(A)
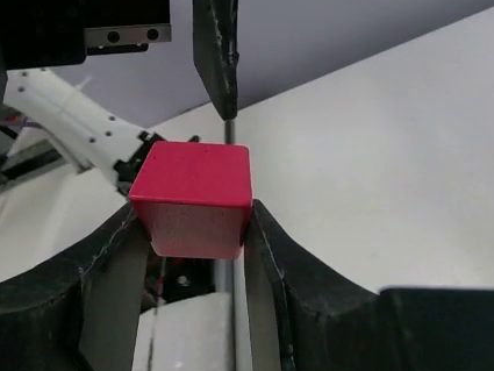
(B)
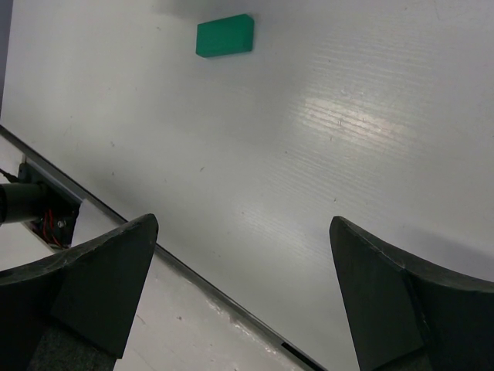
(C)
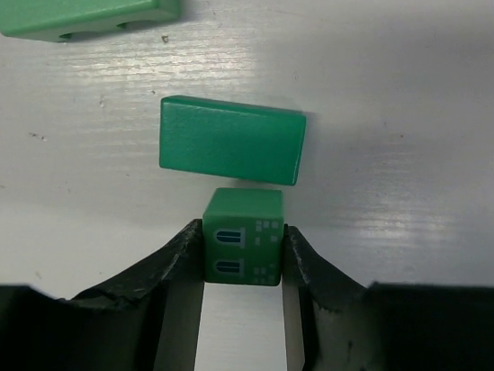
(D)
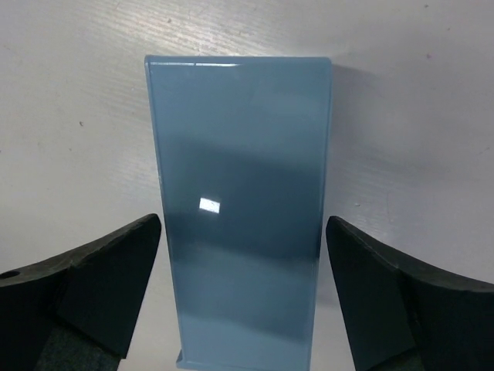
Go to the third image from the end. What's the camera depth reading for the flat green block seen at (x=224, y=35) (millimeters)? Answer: Looks like 282mm.
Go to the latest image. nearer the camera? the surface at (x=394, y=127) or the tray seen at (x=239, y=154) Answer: The tray seen at (x=239, y=154) is the nearer one.
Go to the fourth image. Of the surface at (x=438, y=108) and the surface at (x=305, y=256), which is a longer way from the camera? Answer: The surface at (x=438, y=108), it's more distant.
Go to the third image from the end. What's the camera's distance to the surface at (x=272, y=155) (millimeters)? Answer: I'd estimate 275mm.
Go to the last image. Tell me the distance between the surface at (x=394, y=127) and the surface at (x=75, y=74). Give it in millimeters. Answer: 202mm
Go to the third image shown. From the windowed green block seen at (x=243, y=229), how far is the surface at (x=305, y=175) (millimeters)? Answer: Approximately 48mm.
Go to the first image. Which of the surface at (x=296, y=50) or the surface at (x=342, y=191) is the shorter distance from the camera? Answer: The nearer one is the surface at (x=342, y=191).
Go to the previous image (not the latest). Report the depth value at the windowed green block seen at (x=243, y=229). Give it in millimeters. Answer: Maybe 130mm.
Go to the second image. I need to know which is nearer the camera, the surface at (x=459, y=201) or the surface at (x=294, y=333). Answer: The surface at (x=459, y=201), it seems.
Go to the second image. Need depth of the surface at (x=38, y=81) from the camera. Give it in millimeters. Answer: The depth is 523mm.
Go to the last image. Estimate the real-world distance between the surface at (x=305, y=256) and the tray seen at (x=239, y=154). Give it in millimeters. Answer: The distance is about 56mm.
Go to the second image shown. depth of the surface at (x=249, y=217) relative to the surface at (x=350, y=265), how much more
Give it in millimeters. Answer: Approximately 175mm.
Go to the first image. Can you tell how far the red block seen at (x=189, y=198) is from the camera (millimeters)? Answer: The camera is 107mm from the red block seen at (x=189, y=198).
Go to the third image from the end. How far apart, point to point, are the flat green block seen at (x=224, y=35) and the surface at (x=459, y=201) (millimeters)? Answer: About 237mm apart.
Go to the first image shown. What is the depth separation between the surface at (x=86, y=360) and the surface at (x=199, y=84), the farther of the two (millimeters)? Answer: Roughly 708mm farther from the camera.
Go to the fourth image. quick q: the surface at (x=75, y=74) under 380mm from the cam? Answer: yes
